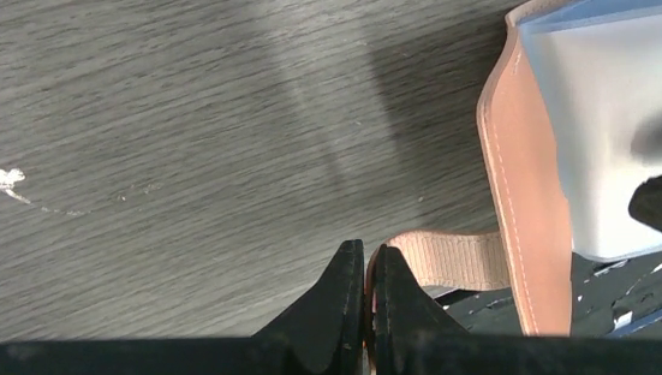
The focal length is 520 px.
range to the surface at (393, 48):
16 centimeters
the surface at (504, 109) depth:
12 centimeters
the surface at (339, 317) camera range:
9 centimeters
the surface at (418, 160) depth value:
18 centimeters
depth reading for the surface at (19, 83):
14 centimeters
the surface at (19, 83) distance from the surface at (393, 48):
10 centimeters
